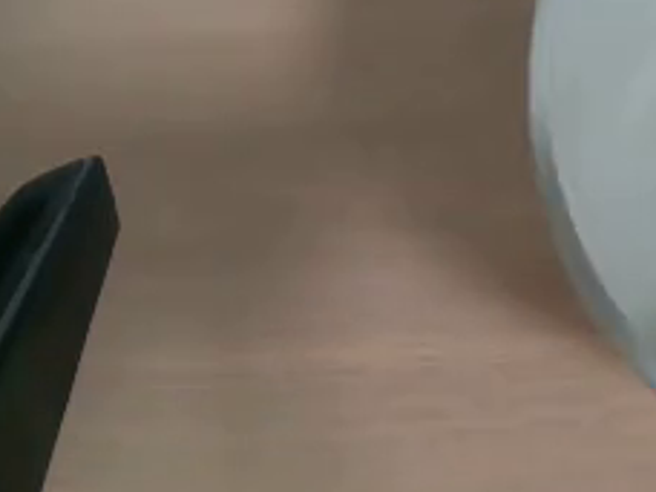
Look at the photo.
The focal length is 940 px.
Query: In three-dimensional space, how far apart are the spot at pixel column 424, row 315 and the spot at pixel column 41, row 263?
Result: Approximately 12.3 centimeters
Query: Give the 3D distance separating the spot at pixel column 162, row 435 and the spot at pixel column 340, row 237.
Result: Approximately 6.0 centimeters
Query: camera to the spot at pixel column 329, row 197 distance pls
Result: Approximately 22.4 centimeters
